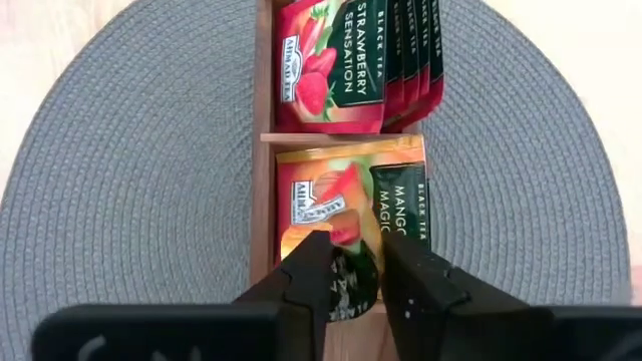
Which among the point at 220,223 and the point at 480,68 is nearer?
the point at 220,223

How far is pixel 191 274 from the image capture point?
0.620 ft

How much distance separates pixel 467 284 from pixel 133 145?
20.4 centimetres

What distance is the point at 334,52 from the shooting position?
0.144 meters

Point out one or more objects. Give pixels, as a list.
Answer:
- orange tea packet (345, 205)

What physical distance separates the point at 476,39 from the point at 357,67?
13.5 cm

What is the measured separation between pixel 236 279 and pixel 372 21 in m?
0.152

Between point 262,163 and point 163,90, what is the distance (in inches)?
4.12

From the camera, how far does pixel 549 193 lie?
8.04 inches

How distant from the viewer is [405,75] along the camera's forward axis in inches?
5.16

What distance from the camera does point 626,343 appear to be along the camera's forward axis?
0.036 metres

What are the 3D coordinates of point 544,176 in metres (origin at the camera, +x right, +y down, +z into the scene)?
(0.142, -0.003, 0.206)

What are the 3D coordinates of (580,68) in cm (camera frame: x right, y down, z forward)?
(17.7, -7.8, 22.0)

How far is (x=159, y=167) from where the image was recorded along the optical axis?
0.199m

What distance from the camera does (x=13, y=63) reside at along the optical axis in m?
0.208

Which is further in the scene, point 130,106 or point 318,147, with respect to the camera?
point 130,106

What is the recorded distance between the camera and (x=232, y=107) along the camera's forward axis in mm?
207

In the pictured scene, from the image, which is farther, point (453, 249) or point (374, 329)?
point (453, 249)
